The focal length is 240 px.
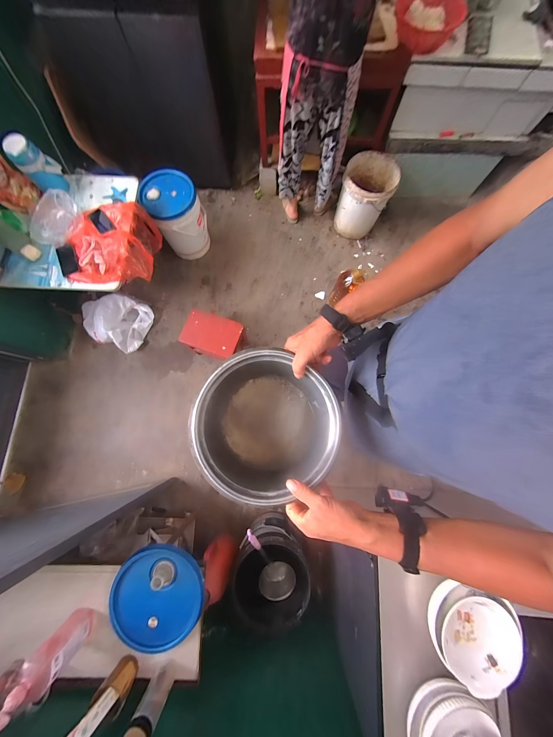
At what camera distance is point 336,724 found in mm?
718

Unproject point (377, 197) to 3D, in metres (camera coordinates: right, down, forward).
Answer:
(0.575, -0.977, 1.356)

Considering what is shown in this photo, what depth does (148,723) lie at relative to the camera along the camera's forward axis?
0.64 meters

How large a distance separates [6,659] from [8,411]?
116.8 centimetres

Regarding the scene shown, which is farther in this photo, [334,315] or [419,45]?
[419,45]

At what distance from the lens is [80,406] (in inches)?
57.52

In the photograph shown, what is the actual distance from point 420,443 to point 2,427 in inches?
83.69

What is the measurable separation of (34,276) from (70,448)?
0.98 metres

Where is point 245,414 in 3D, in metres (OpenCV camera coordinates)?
(-0.074, 0.109, 0.565)

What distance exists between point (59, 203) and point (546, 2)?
107.00 inches

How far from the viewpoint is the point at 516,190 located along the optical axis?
26.3 cm

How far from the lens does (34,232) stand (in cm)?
104.1

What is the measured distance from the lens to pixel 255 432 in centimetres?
56.3

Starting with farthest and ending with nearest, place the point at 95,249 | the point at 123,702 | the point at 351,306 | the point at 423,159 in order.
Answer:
the point at 423,159 > the point at 95,249 > the point at 123,702 > the point at 351,306

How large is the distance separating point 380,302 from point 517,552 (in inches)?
15.22

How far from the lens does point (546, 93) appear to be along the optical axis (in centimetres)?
131.2

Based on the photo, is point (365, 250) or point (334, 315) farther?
point (365, 250)

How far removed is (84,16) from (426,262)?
183.8cm

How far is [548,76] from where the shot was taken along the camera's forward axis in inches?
49.17

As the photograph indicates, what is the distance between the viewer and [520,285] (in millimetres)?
209

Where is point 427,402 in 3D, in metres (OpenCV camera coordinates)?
(0.199, 0.044, 0.313)

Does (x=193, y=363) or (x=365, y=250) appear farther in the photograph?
(x=365, y=250)

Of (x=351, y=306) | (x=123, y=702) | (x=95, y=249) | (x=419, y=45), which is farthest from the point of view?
(x=419, y=45)
